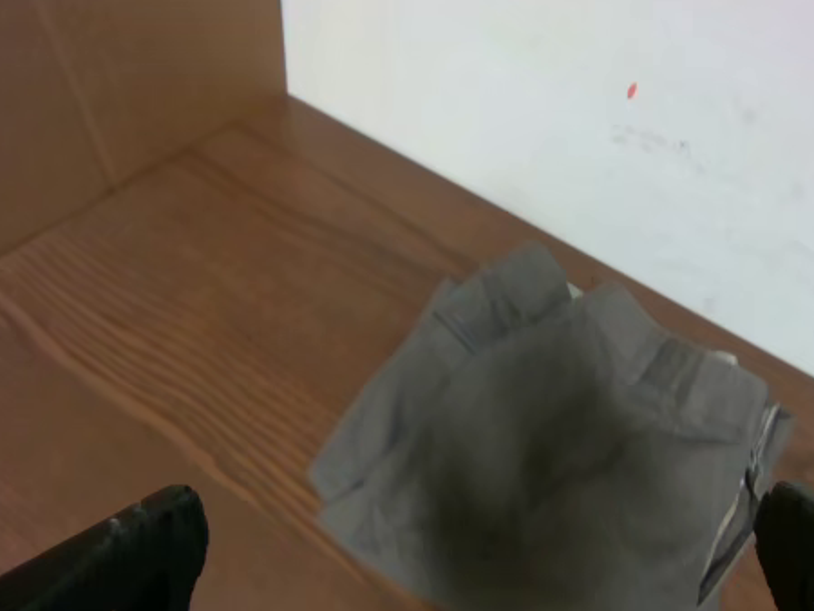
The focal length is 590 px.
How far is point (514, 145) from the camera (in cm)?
54.3
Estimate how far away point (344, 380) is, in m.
0.441
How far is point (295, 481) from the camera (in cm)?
38.7
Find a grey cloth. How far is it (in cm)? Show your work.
Position in the image: (545, 460)
Opposite edges: (390, 363), (729, 567)
Apparent span = √((729 − 390)² + (567 − 363)²) = 396 px
Physical span ≈ 25.1 cm
Distance = focal length × physical span / apparent span = 590 × 25.1 / 396 = 37.4 cm
